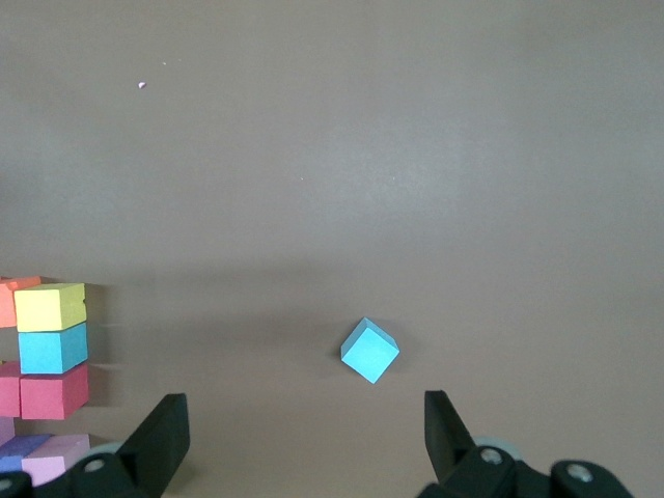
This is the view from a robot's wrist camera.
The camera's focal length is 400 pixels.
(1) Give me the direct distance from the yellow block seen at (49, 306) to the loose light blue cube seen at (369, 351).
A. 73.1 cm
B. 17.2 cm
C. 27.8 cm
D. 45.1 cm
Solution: D. 45.1 cm
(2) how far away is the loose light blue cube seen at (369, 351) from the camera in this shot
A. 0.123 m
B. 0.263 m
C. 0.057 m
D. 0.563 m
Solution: D. 0.563 m
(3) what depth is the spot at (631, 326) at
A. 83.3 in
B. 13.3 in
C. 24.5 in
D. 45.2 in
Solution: C. 24.5 in
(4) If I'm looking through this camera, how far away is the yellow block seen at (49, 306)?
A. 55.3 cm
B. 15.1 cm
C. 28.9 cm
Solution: A. 55.3 cm
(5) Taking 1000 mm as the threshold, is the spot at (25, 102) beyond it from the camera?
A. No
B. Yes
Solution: A. No
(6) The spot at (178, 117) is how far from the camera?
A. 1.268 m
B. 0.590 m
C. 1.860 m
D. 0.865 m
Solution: B. 0.590 m
